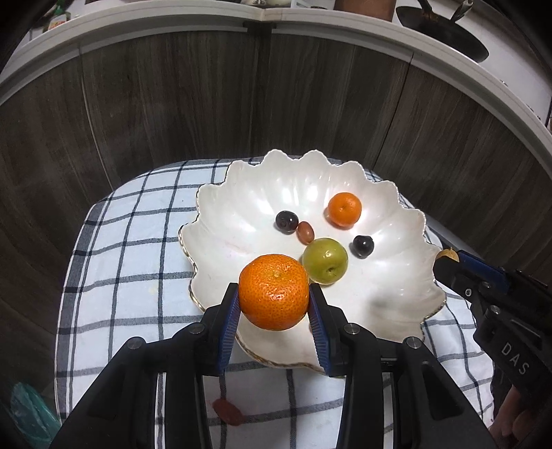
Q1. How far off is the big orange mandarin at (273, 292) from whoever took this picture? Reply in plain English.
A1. I'd estimate 4.0 in.

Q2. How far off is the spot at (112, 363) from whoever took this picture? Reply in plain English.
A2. I'd estimate 2.0 in.

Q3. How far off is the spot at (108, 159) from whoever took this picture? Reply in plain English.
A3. I'd estimate 11.7 in.

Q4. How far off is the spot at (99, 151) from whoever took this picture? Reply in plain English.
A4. I'd estimate 10.6 in.

